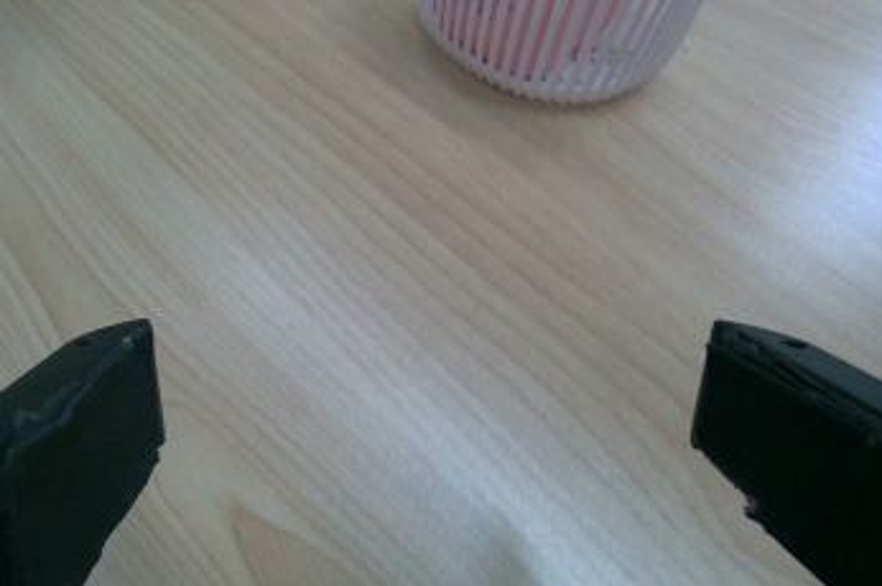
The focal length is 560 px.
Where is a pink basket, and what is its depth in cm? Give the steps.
Pixel: (564, 44)
Opposite edges: (447, 52), (674, 52)
Size in pixels = 674 - 447 = 227 px
Actual size ≈ 9.4 cm
Depth = focal length × actual size / size in pixels = 560 × 9.4 / 227 = 23.2 cm
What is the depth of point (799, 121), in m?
0.24
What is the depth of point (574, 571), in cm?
14.6
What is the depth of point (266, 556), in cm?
14.7
